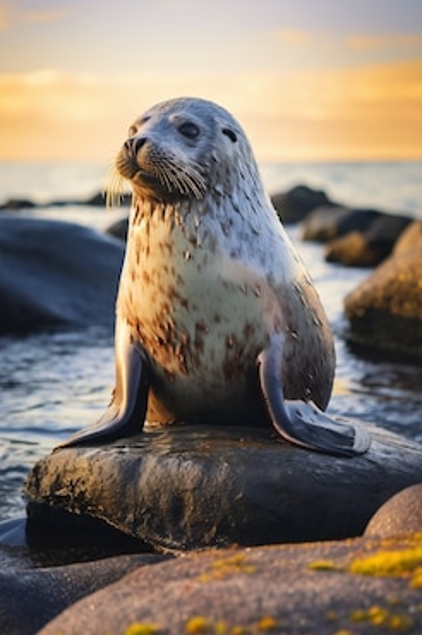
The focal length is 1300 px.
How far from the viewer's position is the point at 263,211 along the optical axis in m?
6.12

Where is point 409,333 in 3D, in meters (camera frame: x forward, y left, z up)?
(12.26, -1.87, -0.15)

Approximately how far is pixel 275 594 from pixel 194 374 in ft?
9.54

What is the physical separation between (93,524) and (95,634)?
278 cm

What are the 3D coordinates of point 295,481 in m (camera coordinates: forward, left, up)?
(5.31, -0.34, -0.67)

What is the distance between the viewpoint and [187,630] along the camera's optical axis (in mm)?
2940

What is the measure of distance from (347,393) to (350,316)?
3.23 metres

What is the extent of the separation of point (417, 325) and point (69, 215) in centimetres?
2566

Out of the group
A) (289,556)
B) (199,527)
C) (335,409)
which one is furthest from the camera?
(335,409)

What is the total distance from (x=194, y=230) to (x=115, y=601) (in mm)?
2890

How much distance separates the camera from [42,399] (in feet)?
30.8

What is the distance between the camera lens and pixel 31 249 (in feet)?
48.3

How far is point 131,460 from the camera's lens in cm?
563

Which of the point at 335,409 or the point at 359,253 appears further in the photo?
the point at 359,253

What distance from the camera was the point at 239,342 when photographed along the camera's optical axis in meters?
5.88

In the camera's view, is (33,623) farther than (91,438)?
No

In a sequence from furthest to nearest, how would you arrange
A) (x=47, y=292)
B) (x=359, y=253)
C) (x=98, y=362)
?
(x=359, y=253) > (x=47, y=292) > (x=98, y=362)

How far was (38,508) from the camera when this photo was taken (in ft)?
19.6

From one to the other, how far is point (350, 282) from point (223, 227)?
1249cm

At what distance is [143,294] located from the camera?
5980 mm

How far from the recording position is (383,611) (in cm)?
296

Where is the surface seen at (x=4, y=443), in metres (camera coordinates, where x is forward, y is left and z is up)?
(7.86, 1.25, -0.76)

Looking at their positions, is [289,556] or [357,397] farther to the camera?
[357,397]
